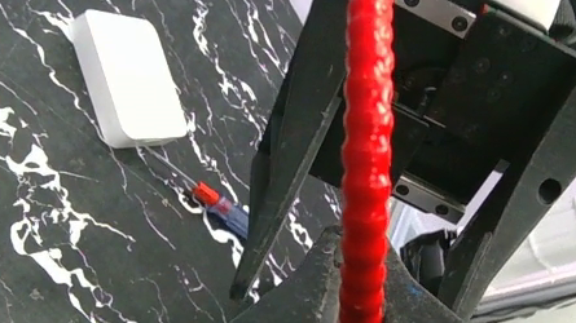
The overall length of the white box at 117,41 works out to 11 cm.
The z-distance from the camera to the white box at 117,41 is 43 cm.
The screwdriver at 215,203 sits 49 cm from the camera.
